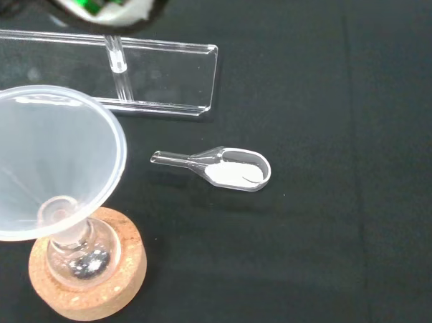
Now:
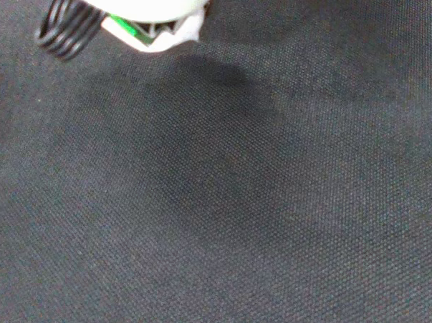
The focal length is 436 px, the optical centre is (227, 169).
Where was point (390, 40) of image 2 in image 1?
[300, 214]
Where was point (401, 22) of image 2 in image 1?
[303, 207]
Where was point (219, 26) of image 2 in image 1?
[241, 206]
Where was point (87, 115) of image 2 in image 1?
[199, 243]
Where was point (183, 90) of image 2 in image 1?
[232, 233]
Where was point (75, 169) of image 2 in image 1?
[200, 264]
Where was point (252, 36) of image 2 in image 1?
[253, 211]
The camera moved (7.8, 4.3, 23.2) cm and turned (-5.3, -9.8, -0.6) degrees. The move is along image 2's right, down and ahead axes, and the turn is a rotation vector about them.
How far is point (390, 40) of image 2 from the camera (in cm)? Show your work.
Same point in image 1: (300, 214)
Lens distortion: small
Corrected for the turn = (300, 214) rotated by (5.3, 9.8, 0.6) degrees = (379, 176)
Disparity in y = 176 - 40 = 136 px
Pixels from centre = 176 - 169 = 7 px
Depth = (focal length × move down - pixels from centre × move ahead) / disparity = (436 × 4.3 - 7 × 23.2) / 136 = (1874.8 - 162.4) / 136 = 1712.4 / 136 = 12.6 cm
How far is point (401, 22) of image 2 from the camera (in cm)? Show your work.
Same point in image 1: (303, 207)
Lens distortion: small
Corrected for the turn = (303, 207) rotated by (5.3, 9.8, 0.6) degrees = (382, 169)
Disparity in y = 169 - 22 = 147 px
Pixels from centre = 169 - 169 = 0 px
Depth = (focal length × move down - pixels from centre × move ahead) / disparity = (436 × 4.3 - 0 × 23.2) / 147 = (1874.8 - 0) / 147 = 1874.8 / 147 = 12.8 cm
